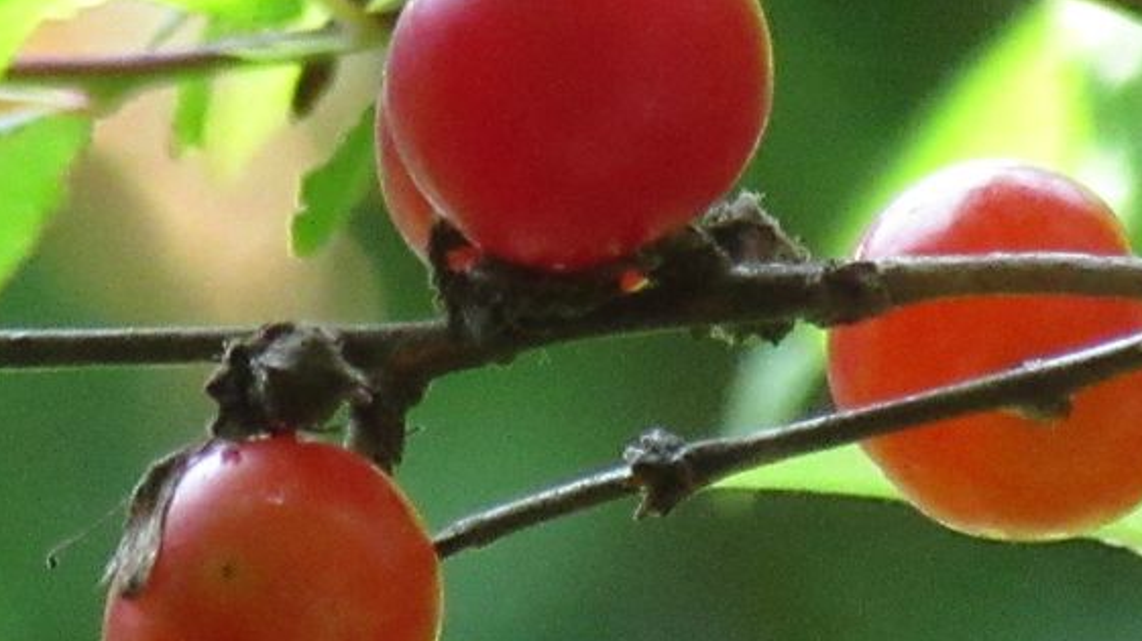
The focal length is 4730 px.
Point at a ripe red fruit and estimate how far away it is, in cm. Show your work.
Position in the image: (998, 336)
Edges: (921, 180), (1092, 528)
Span in pixels = sqrt((1092 - 921)**2 + (528 - 180)**2) = 388 px
Real span ~ 1.3 cm
Depth = focal length * real span / span in pixels = 4730 * 1.3 / 388 = 15.8 cm
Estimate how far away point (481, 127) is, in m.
0.151
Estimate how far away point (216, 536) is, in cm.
14.8
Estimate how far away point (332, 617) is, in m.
0.148
